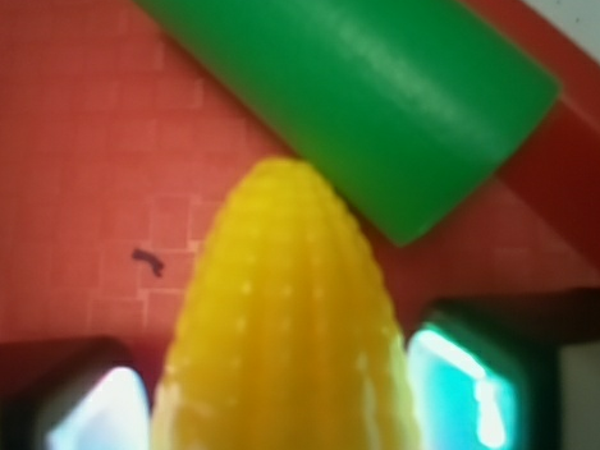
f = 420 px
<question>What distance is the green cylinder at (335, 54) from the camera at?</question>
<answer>approximately 2.0 inches</answer>
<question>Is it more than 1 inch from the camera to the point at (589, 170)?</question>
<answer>yes</answer>
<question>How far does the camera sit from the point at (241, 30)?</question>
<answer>approximately 2.1 inches</answer>
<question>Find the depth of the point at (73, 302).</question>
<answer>approximately 2.8 inches</answer>
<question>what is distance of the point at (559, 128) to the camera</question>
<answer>approximately 2.4 inches</answer>
